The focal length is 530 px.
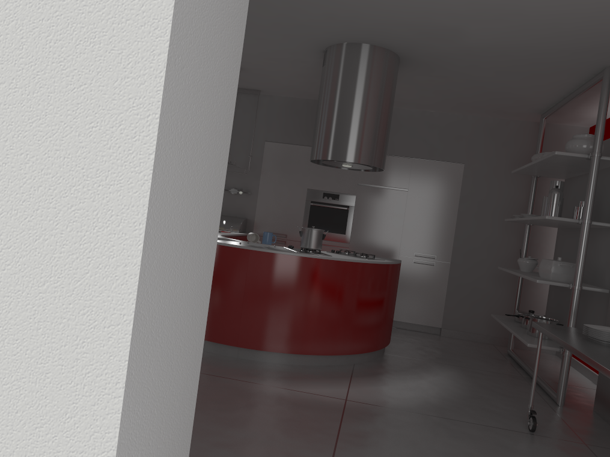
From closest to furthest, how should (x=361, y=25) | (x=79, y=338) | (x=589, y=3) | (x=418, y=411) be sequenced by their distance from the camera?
1. (x=79, y=338)
2. (x=589, y=3)
3. (x=418, y=411)
4. (x=361, y=25)

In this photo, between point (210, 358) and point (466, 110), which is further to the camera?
point (466, 110)

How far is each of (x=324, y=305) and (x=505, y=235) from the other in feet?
9.64

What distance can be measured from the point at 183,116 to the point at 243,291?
3.47 meters

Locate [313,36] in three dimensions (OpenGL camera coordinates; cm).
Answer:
(7, 153, -423)

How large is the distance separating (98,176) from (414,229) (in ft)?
19.1

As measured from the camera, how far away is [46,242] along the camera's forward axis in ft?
2.26

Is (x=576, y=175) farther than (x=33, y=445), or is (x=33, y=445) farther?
(x=576, y=175)

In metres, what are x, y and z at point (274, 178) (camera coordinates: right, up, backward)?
(-0.38, 0.62, -6.55)

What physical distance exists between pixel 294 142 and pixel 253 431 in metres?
4.25

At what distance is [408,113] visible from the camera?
248 inches

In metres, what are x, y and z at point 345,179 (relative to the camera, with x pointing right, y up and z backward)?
(0.49, 0.59, -6.42)

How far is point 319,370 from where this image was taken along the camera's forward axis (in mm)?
4134

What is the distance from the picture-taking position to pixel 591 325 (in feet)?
10.5

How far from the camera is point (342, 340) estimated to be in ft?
14.2

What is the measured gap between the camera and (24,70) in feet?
2.27

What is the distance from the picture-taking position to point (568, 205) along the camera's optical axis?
544cm

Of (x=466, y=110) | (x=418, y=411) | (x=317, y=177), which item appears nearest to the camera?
(x=418, y=411)

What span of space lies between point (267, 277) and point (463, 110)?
328 centimetres

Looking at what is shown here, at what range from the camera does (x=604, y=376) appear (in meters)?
3.93

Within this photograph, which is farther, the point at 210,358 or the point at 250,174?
the point at 250,174

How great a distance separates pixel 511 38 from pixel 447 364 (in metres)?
2.83

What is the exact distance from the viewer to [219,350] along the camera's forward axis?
4214mm
